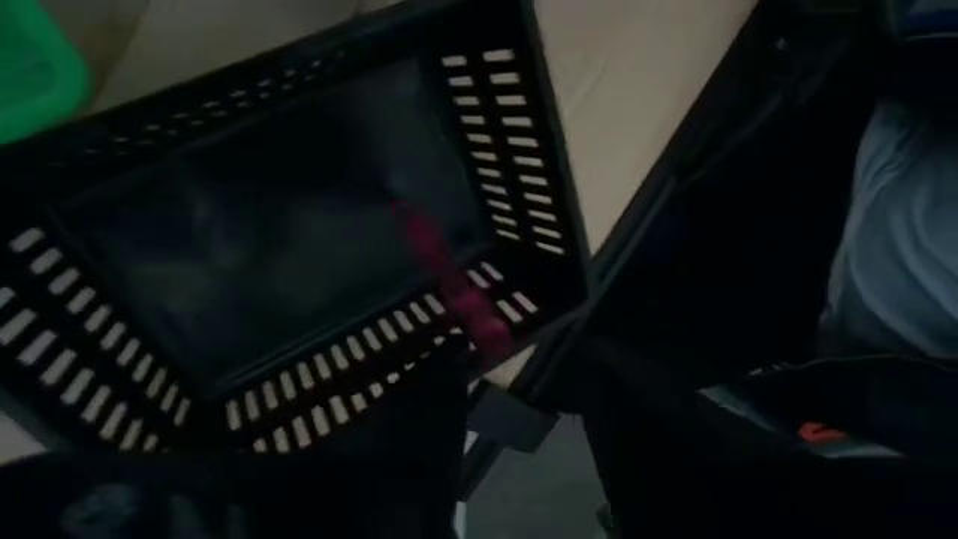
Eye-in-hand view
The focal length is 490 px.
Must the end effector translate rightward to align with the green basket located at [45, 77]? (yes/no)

no

